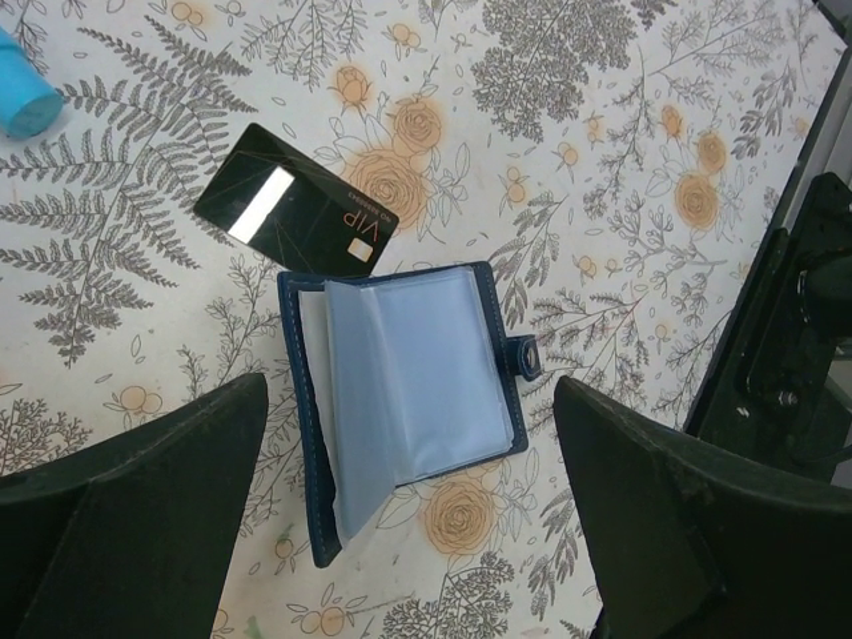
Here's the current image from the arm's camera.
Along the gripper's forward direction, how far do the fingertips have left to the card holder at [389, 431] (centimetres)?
4

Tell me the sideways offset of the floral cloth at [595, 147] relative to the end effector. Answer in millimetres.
113 to the right

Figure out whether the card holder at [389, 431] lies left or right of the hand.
left

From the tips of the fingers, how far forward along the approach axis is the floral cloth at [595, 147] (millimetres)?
209

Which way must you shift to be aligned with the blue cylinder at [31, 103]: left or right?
left

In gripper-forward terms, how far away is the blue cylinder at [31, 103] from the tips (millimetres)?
107

